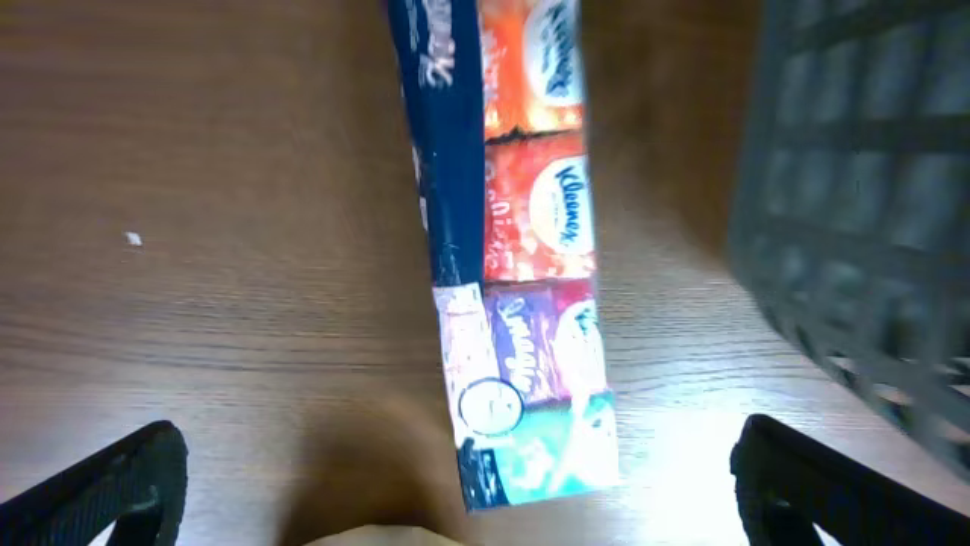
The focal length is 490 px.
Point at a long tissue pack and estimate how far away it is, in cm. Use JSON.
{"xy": [490, 61], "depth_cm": 16.7}
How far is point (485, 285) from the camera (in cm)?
19.0
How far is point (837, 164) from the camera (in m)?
0.170
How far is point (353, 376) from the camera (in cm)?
25.8
